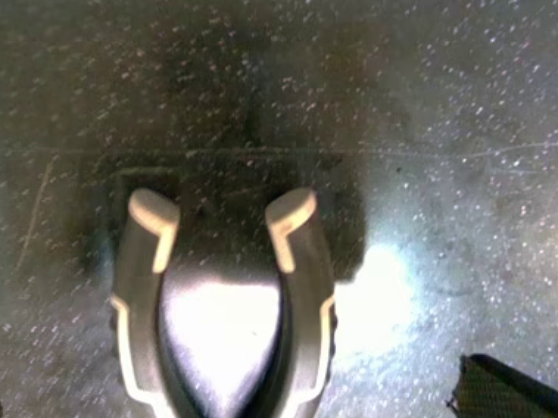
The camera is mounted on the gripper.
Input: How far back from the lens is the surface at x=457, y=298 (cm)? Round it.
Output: It's 14 centimetres away.
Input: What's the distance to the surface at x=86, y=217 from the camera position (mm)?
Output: It's roughly 119 millimetres from the lens.
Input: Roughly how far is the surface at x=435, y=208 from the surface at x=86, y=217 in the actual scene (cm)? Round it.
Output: They're about 9 centimetres apart.
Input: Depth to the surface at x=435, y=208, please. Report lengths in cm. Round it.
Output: 13 centimetres, roughly.
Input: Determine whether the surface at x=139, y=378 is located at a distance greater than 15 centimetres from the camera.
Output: No
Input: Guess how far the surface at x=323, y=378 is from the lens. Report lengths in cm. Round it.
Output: About 12 centimetres.
